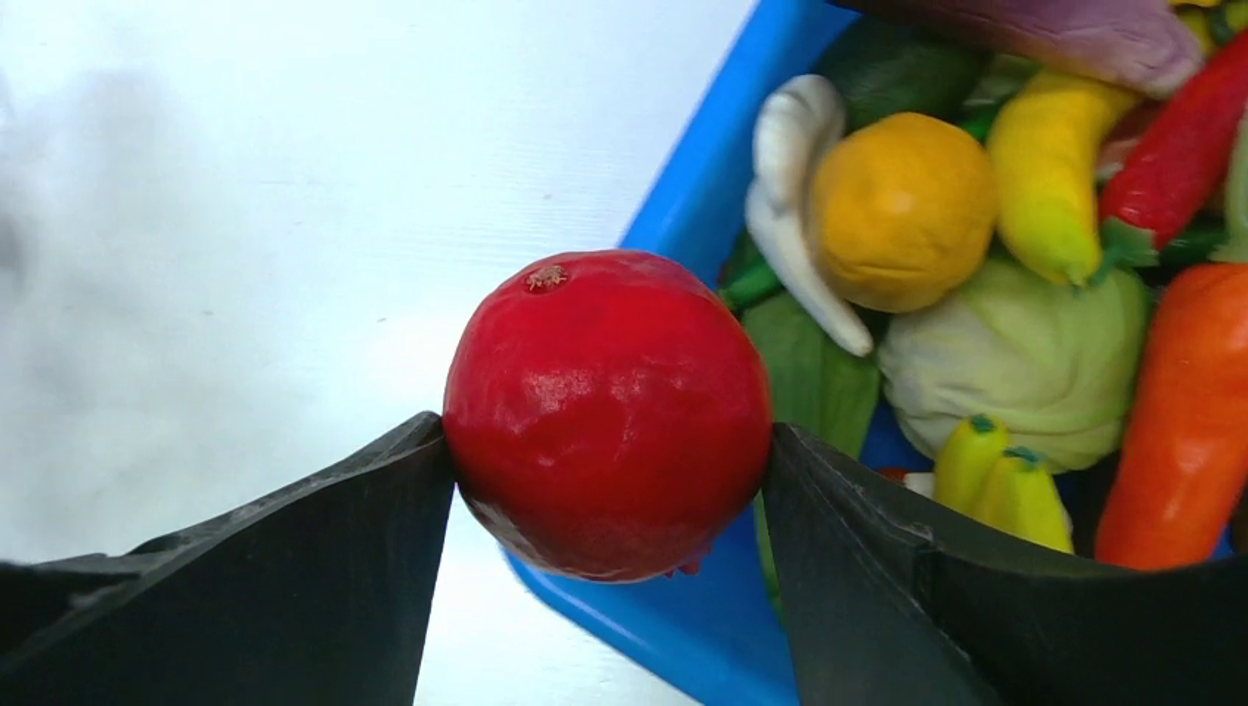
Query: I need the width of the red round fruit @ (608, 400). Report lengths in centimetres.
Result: about 6.7 cm
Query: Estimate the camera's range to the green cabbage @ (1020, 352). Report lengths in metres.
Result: about 0.208 m
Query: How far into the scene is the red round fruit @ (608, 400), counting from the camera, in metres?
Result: about 0.115 m
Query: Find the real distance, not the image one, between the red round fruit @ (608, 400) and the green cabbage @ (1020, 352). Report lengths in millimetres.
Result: about 163 mm
